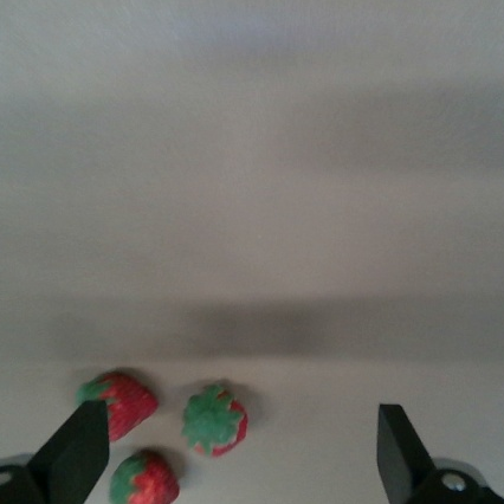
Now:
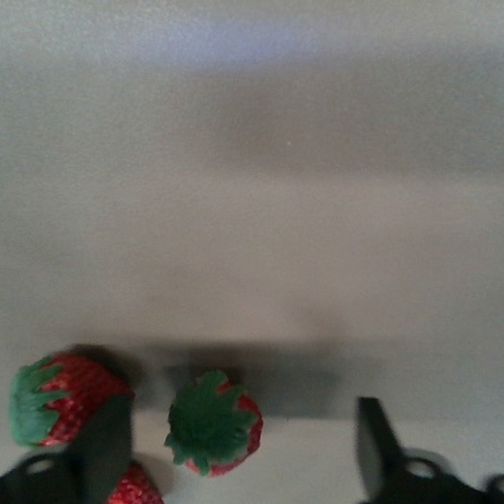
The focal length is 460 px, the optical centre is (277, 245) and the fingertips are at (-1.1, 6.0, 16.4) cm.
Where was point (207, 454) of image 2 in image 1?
[210, 442]
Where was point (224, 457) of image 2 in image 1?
[221, 443]
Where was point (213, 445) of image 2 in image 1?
[213, 436]
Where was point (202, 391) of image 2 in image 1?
[206, 399]
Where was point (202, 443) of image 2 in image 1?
[206, 434]
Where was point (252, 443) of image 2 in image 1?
[241, 431]
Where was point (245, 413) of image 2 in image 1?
[235, 412]
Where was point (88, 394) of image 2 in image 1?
[129, 405]
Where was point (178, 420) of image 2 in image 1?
[188, 419]
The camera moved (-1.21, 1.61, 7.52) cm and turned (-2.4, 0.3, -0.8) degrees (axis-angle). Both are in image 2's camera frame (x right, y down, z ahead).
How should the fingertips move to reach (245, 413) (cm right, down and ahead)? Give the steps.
Same point in image 1: (235, 412)
Lens distortion: small
With the camera's turn undone = (235, 412) rotated by (2.4, -0.3, 0.8) degrees = (231, 390)
Shift in y = 390 - 413 = -23 px
Pixels from centre = 390 - 245 = 145 px
Depth = (focal length × move down - pixels from centre × move ahead) / shift = (460 × 1.61 - 145 × 7.52) / (-23) = (740.6 - 1090.4) / (-23) = -349.8 / (-23) = 15.2 cm
Right of the camera = (x - centre x) × depth / focal length = (245 - 277) × 15.2 / 460 = -1.1 cm
Down from the camera = (y - centre y) × depth / focal length = (413 - 245) × 15.2 / 460 = 5.6 cm
From the fingertips = (right, down, depth) - fingertips = (-1.1, 5.6, 15.2) - (-1.1, 6.0, 16.4) = (0.0, -0.4, -1.2) cm
Between the fingers? yes
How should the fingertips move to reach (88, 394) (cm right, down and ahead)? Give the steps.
Same point in image 1: (129, 405)
Lens distortion: small
With the camera's turn undone = (129, 405) rotated by (2.4, -0.3, 0.8) degrees = (126, 382)
Shift in x = 126 - 88 = 38 px
Pixels from centre = 126 - 277 = -151 px
Depth = (focal length × move right - pixels from centre × move ahead) / shift = (460 × (-1.21) - (-151) × 7.52) / 38 = (-556.6 - (-1135.52)) / 38 = 578.92 / 38 = 15.2 cm
Right of the camera = (x - centre x) × depth / focal length = (88 - 277) × 15.2 / 460 = -6.2 cm
Down from the camera = (y - centre y) × depth / focal length = (394 - 245) × 15.2 / 460 = 4.9 cm
From the fingertips = (right, down, depth) - fingertips = (-6.2, 4.9, 15.2) - (-1.1, 6.0, 16.4) = (-5.1, -1.1, -1.2) cm
Between the fingers? no
